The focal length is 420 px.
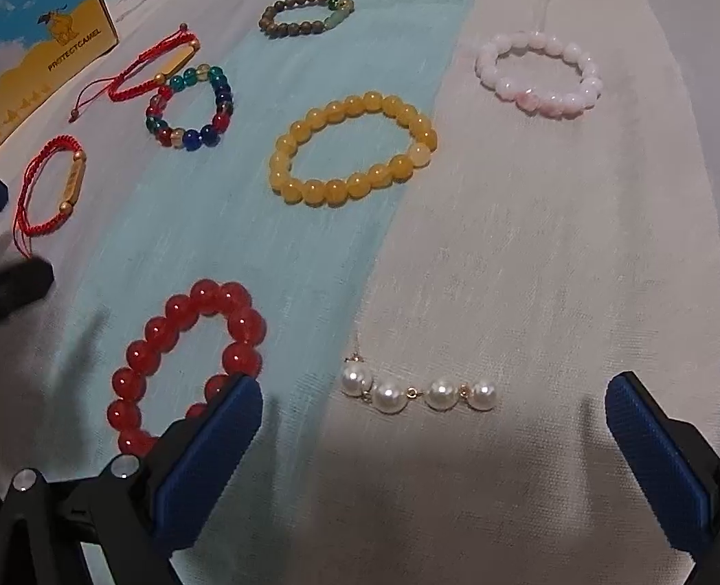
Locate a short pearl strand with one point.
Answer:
[421,393]

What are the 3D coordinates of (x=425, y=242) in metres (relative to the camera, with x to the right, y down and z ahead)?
(0.024, -0.019, 0.156)

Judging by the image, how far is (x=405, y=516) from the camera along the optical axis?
0.120 meters

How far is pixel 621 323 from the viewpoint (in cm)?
13.1

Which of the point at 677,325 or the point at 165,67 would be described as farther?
the point at 165,67

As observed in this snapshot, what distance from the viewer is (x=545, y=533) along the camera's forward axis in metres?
0.108

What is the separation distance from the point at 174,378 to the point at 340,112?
137 mm

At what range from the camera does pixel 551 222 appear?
15.1cm

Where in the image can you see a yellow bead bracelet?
(352, 158)

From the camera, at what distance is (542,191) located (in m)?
0.157

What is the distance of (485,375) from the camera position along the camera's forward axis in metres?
0.133

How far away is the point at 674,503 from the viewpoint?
0.059 m

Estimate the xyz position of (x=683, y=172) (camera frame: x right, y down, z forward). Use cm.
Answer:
(15.0, -5.5, 15.0)

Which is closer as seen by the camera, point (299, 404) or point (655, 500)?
point (655, 500)

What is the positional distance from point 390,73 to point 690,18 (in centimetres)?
28.6

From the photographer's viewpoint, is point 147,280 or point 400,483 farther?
point 147,280

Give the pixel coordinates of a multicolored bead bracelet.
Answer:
[191,108]

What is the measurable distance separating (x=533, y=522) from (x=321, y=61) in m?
0.240

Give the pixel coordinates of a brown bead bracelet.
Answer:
(308, 14)

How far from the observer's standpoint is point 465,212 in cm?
15.9

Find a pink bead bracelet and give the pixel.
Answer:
(540, 81)
